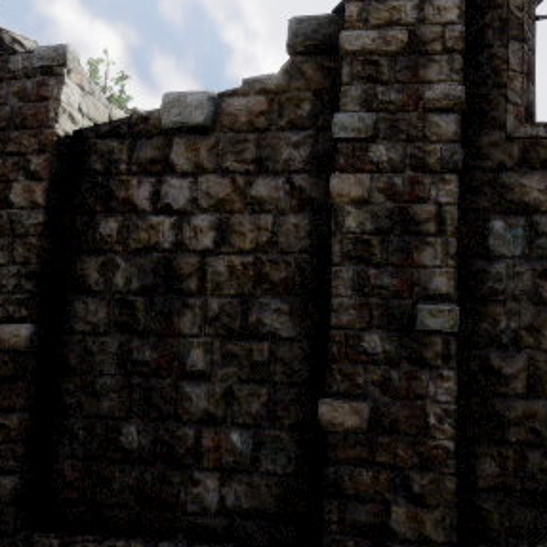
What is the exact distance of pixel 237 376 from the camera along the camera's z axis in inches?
267

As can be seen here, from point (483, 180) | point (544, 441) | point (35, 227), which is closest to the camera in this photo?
point (544, 441)

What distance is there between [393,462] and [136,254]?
3.80m

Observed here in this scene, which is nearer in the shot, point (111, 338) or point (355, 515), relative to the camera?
point (355, 515)

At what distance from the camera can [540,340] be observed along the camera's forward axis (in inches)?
227

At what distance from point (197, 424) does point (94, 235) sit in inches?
101

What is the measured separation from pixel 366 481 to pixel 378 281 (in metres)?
1.97

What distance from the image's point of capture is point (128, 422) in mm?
7103

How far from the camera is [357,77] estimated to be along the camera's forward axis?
21.7ft

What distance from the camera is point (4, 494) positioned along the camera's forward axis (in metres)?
7.02

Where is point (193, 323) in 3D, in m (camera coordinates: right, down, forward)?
(-0.85, 0.57, 7.06)

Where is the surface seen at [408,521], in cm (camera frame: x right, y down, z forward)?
(130, 237, 558)

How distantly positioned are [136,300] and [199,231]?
3.51ft

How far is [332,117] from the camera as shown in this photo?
6.98 metres

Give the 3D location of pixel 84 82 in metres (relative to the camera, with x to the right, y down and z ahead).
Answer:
(-2.30, -2.38, 8.31)

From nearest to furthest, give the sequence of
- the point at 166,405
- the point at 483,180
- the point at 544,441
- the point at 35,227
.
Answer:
the point at 544,441, the point at 483,180, the point at 166,405, the point at 35,227

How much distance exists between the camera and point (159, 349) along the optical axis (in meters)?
7.14

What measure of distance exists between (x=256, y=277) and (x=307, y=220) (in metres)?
0.86

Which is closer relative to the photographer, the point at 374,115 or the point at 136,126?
the point at 374,115

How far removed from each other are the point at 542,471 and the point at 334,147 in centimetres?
408

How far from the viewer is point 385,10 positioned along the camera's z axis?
668 cm

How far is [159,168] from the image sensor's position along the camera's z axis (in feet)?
24.8

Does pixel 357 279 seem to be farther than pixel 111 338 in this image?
No
